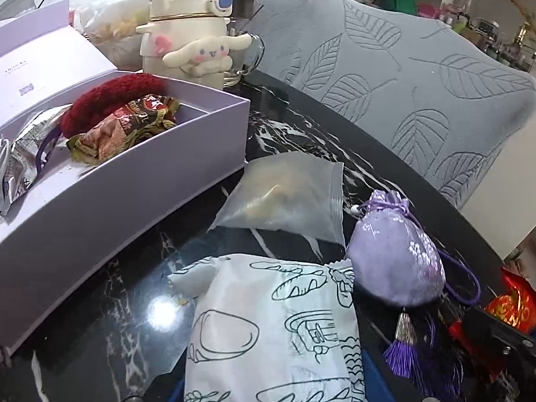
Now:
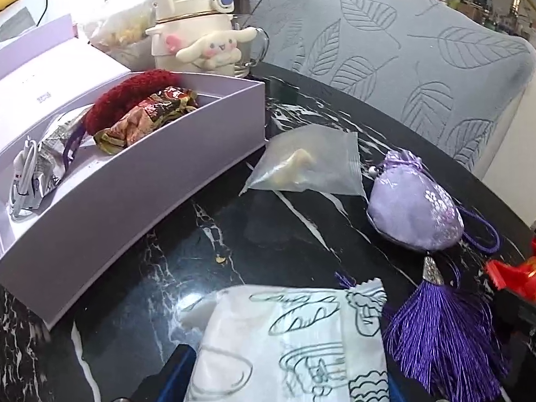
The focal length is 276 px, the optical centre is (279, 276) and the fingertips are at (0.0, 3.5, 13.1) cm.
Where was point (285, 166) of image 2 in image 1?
[260, 203]
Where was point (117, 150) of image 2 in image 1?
[90, 159]
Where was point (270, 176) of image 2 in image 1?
[243, 212]
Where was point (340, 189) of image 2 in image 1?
[317, 233]
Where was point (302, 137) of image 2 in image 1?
[283, 168]
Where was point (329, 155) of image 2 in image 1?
[310, 191]
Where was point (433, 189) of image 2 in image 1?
[417, 239]
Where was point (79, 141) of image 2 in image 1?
[54, 143]
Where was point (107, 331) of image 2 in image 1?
[66, 366]
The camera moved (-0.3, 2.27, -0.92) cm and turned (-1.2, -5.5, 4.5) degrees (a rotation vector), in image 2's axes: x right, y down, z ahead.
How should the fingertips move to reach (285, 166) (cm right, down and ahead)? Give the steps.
In image 1: (260, 203)
Lens distortion: too large to triangulate
Depth by eye ≈ 15.0 cm
Right of the camera ≈ 0.3 cm
Down from the camera ≈ -6.3 cm
Offset = (right, down, depth) − fingertips = (0.3, -6.3, 15.0) − (0.0, 3.5, 13.1) = (0.3, -9.8, 1.9) cm
If I closed now, would that point be between the fingertips? no
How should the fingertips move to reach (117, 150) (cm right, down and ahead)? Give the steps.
In image 1: (90, 159)
Lens distortion: too large to triangulate
Depth by eye ≈ 18.6 cm
Right of the camera ≈ -13.7 cm
Down from the camera ≈ -10.7 cm
Offset = (right, down, depth) − fingertips = (-13.7, -10.7, 18.6) − (0.0, 3.5, 13.1) = (-13.7, -14.2, 5.5) cm
If I closed now, would that point be between the fingertips? no
